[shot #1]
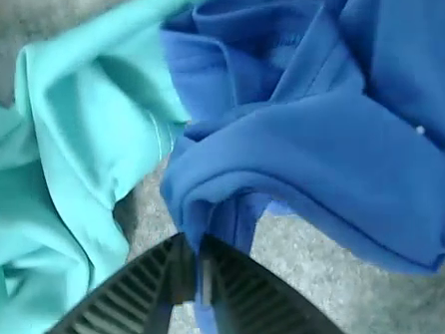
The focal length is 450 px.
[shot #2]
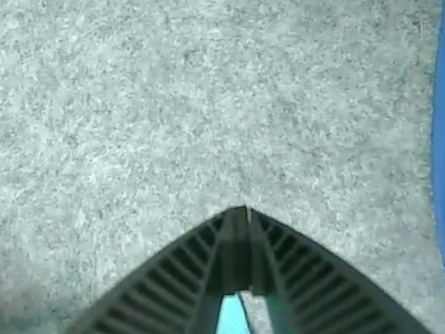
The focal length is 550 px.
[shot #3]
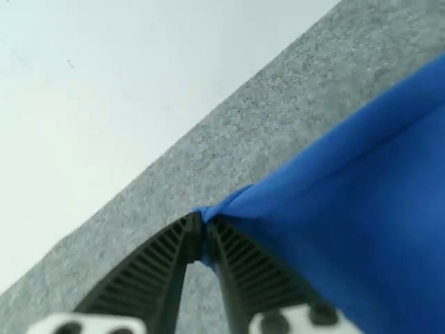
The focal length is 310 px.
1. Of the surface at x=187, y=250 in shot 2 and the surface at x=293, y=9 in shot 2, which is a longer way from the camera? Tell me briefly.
The surface at x=293, y=9 in shot 2 is the more distant one.
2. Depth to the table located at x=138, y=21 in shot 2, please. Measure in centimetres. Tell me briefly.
26.4 centimeters from the camera.
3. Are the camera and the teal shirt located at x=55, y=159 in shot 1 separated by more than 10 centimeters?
Yes.
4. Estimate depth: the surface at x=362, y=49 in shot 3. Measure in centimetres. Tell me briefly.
It's about 27.8 centimeters away.
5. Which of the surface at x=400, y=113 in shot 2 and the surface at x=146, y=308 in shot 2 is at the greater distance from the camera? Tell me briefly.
The surface at x=400, y=113 in shot 2 is the farther one.
